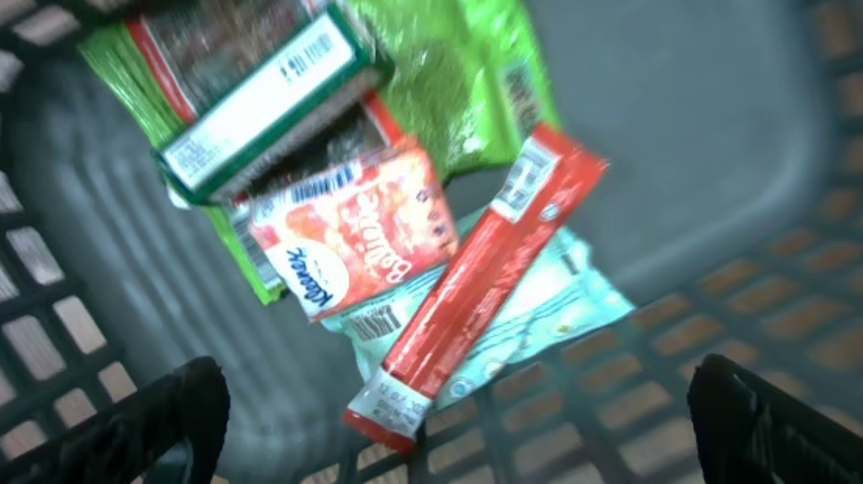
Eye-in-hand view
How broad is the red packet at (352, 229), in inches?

2.8 in.

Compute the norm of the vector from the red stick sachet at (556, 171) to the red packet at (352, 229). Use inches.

3.3 in.

